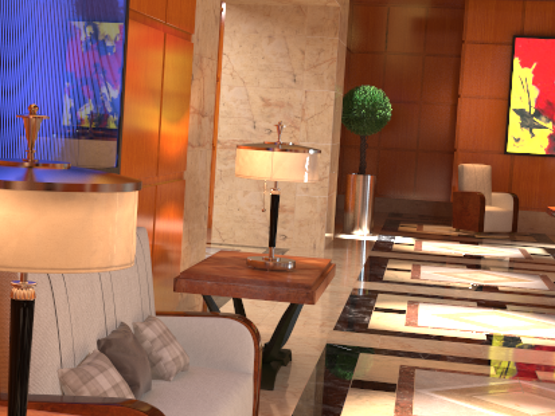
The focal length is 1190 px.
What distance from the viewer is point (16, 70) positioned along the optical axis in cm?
379

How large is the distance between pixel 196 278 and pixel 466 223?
1145cm

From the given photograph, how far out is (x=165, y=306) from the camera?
6.69 metres

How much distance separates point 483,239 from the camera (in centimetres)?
1638

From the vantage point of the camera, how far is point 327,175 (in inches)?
536

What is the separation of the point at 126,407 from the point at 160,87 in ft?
10.1

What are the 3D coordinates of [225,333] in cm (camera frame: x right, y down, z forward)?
(-22, 52, 496)

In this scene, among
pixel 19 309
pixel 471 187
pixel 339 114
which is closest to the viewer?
pixel 19 309

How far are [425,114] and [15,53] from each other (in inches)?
663

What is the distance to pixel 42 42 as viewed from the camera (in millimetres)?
4028

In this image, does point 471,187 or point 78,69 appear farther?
point 471,187

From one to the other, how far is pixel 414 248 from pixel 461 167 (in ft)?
10.8

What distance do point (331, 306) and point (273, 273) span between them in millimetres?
3068

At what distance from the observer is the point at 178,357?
4.55 meters

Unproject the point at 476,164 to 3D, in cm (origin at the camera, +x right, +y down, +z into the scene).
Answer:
(290, -65, 1805)

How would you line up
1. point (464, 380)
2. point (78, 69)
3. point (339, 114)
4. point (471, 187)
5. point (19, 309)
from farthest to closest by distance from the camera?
point (471, 187) > point (339, 114) > point (464, 380) > point (78, 69) > point (19, 309)

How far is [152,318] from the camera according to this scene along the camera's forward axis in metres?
4.66

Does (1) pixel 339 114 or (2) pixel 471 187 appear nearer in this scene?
(1) pixel 339 114

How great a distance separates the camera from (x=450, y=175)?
20.3m

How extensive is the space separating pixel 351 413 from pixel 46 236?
156 inches

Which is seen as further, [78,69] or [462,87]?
[462,87]

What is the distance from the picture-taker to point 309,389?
21.0 feet

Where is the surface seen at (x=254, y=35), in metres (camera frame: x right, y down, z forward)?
(-0.26, -1.97, 13.61)
